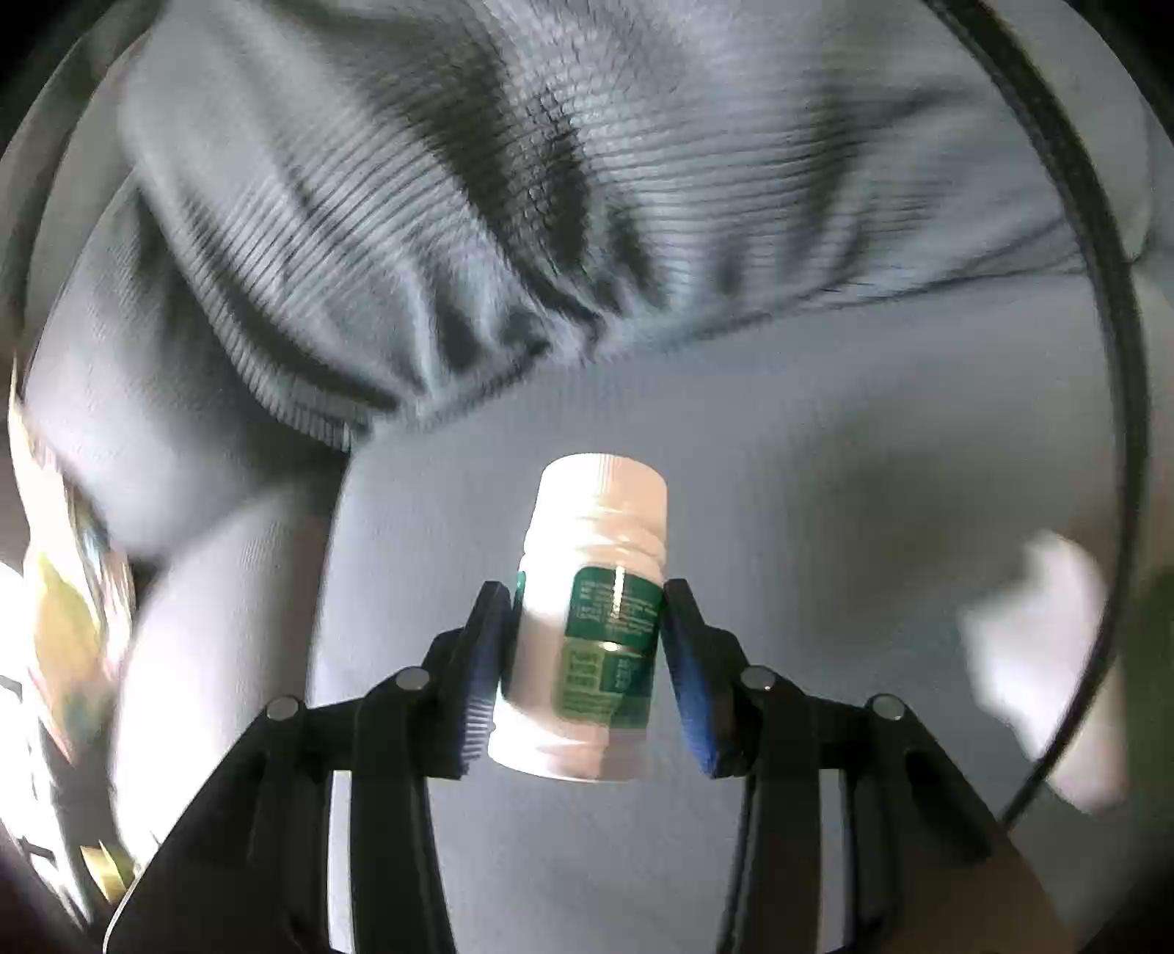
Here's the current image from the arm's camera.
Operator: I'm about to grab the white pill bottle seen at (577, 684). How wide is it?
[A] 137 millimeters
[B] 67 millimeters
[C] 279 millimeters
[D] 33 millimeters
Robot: [D] 33 millimeters
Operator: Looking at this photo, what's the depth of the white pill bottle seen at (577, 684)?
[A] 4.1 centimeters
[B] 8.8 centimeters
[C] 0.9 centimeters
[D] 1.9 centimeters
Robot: [B] 8.8 centimeters
